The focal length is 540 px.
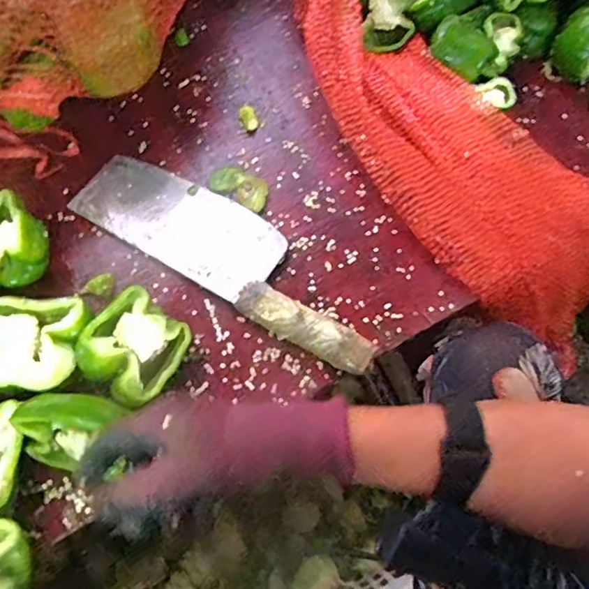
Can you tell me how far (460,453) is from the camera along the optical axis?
12.69 inches

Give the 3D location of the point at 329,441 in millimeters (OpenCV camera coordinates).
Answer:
(21, 87, 319)

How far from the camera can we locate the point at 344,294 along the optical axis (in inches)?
19.97

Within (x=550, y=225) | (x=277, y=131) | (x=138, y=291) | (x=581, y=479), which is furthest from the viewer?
(x=277, y=131)

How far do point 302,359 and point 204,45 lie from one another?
1.244 ft

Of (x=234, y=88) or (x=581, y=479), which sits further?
(x=234, y=88)

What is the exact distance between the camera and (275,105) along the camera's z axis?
1.915ft

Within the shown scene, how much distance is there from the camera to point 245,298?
478 millimetres

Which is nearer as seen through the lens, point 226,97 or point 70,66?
point 70,66

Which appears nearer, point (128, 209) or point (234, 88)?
point (128, 209)

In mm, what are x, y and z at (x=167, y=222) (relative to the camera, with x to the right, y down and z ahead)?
(-123, -69, 520)

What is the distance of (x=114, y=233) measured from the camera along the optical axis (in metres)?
0.511

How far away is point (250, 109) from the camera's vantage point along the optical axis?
1.877 feet

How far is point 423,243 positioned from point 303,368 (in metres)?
0.169

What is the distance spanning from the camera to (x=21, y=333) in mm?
435

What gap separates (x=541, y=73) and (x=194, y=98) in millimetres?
380

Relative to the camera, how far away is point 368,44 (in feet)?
1.973

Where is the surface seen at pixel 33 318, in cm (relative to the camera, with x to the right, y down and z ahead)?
(-21.5, 2.0, 44.2)

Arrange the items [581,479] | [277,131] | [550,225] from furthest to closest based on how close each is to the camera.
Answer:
[277,131] > [550,225] > [581,479]

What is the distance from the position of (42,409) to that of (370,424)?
0.773ft

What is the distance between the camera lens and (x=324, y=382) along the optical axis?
47.6 centimetres

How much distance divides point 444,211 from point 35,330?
1.243ft

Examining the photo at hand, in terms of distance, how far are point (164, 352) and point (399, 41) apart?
426 millimetres
